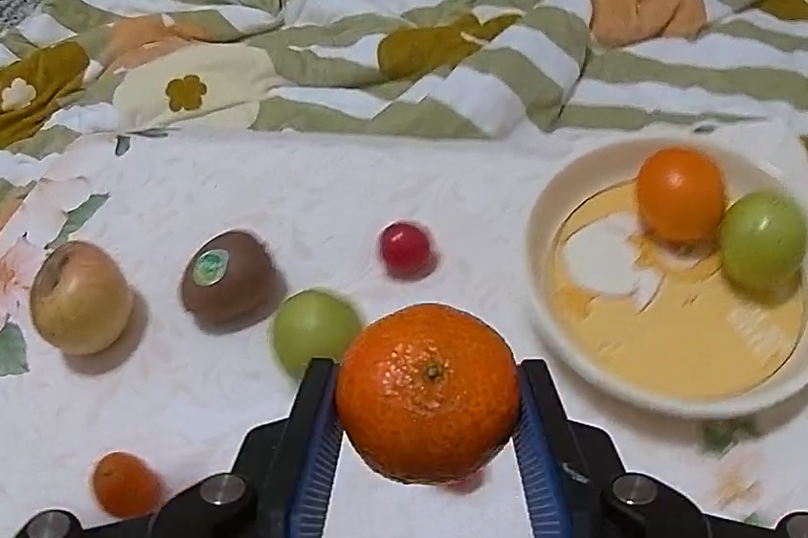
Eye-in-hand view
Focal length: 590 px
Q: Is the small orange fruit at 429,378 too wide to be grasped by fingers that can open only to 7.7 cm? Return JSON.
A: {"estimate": false}
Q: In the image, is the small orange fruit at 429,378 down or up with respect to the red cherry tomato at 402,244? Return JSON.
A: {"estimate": "down"}
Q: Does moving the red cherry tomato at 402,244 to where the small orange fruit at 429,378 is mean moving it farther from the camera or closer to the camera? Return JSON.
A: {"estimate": "closer"}
